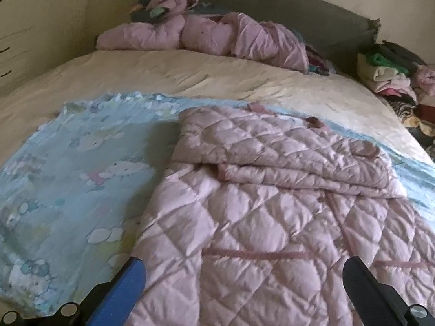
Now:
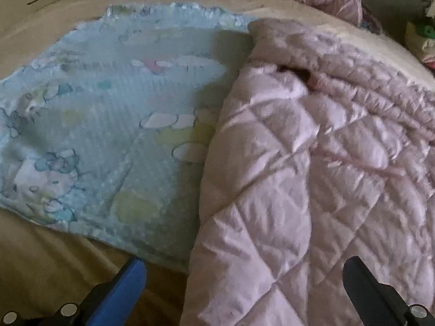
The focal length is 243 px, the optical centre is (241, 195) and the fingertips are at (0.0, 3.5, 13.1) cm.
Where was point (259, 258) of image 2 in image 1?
out of view
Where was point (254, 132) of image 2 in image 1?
[157, 244]
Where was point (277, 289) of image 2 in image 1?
out of view
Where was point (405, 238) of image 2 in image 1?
[287, 312]
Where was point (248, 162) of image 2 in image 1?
[150, 270]
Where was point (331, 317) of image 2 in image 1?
out of view
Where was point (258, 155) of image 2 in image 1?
[158, 264]
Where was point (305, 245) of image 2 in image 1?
[193, 325]
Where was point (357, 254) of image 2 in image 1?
out of view
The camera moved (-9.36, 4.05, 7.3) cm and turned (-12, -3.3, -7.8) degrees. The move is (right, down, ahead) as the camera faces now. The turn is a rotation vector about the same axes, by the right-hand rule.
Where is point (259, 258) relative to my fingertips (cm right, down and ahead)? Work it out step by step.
Match in image 1: out of view, so can't triangulate
Estimated depth ≈ 14.8 cm
Right of the camera ≈ 1.1 cm
Down from the camera ≈ 4.0 cm
Offset = (right, down, depth) − fingertips = (1.1, 4.0, 14.8) − (0.0, 3.5, 13.1) = (1.1, 0.5, 1.7) cm
If I closed now, would that point be between the fingertips? no
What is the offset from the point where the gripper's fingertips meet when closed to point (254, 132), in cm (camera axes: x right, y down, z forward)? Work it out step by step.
Match in image 1: (157, 244)
Lens distortion: small
Without the rotation = (157, 244) rotated by (12, 3.3, 7.8) degrees = (171, 182)
Shift in x = 171 − 254 = -83 px
Pixels from centre = 171 − 241 = -70 px
Depth = (focal length × move right − pixels from centre × move ahead) / shift = (243 × (-9.36) − (-70) × 7.3) / (-83) = (-2274.48 − (-511)) / (-83) = -1763.48 / (-83) = 21.2 cm
Right of the camera ≈ 1.2 cm
Down from the camera ≈ -5.7 cm
Offset = (right, down, depth) − fingertips = (1.2, -5.7, 21.2) − (0.0, 3.5, 13.1) = (1.2, -9.2, 8.1) cm
If I closed now, would that point be between the fingertips? no
